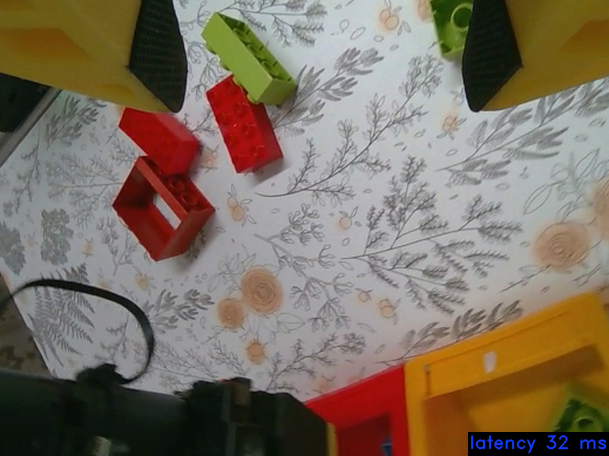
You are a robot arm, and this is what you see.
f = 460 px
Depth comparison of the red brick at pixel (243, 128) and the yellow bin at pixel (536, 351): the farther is the red brick.
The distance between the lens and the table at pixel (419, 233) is 301 millimeters.
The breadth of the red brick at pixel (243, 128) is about 36 millimeters.
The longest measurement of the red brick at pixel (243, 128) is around 66 millimeters.
